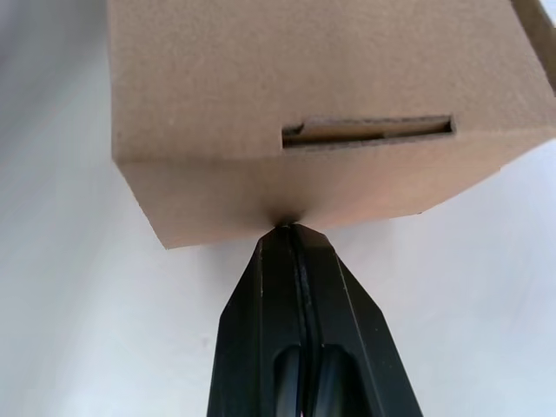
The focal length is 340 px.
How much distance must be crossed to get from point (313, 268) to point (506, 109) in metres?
0.047

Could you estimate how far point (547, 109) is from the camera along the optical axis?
65mm

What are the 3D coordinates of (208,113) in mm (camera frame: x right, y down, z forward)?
(-10, -15, 55)

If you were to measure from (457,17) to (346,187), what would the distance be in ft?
0.135

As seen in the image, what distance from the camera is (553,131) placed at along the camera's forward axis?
0.214 ft

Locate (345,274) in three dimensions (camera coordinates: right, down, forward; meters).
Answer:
(0.015, 0.013, 0.069)

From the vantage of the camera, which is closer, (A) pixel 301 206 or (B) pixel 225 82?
(B) pixel 225 82

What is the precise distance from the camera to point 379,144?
60 mm

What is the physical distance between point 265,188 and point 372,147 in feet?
0.071

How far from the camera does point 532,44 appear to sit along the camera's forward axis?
2.77 inches

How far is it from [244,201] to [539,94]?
62 mm

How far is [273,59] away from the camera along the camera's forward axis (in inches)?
2.35

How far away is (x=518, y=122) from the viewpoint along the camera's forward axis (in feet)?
0.208

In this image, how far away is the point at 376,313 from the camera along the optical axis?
63 mm

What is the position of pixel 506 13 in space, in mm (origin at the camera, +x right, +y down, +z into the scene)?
(50, -42, 72)

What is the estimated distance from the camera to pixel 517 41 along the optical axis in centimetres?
7.0

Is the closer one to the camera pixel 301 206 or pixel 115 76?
pixel 115 76

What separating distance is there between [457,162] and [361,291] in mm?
34

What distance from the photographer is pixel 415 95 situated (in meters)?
0.061
